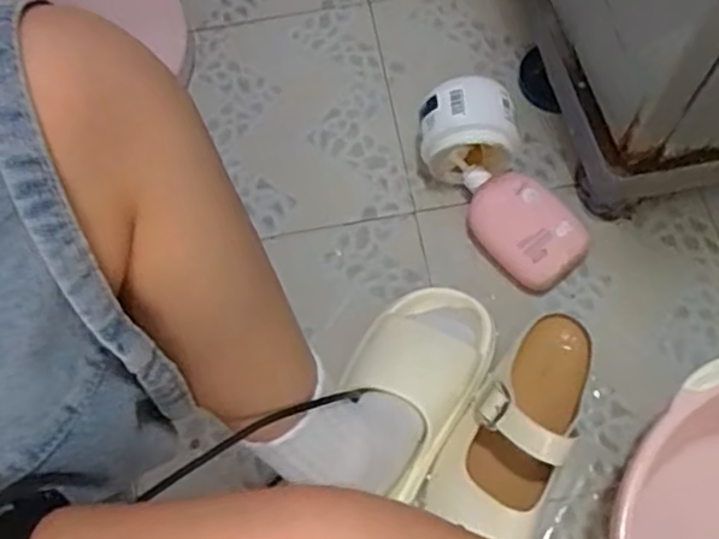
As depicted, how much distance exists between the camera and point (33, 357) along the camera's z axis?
314mm

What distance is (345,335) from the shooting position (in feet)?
2.379

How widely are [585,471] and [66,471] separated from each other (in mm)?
473

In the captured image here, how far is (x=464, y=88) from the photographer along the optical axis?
694mm

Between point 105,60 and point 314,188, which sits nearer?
point 105,60

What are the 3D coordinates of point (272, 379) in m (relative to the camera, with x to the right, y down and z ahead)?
(-0.053, 0.066, 0.448)

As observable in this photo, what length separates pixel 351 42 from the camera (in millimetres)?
853

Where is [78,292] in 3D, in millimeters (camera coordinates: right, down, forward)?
(-121, 9, 312)

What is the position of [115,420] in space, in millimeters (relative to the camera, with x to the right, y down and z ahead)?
(-120, 73, 361)

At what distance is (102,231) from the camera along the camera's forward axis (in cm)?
32.4

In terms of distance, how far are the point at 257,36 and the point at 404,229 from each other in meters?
0.317

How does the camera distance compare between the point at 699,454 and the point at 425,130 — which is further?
the point at 425,130

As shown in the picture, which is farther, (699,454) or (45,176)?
(699,454)

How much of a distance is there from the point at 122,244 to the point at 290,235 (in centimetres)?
43.4

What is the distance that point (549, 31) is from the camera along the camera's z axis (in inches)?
30.54

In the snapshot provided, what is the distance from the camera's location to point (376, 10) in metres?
0.875

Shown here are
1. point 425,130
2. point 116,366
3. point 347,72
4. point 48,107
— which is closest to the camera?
point 48,107

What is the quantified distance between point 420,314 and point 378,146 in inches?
8.65

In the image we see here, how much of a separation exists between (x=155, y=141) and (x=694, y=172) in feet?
1.786

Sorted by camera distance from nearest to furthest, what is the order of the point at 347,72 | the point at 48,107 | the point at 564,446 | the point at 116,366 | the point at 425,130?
the point at 48,107 < the point at 116,366 < the point at 564,446 < the point at 425,130 < the point at 347,72

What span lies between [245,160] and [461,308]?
30.4cm

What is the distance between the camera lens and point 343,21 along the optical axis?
870mm

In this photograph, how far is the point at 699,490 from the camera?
0.639 metres
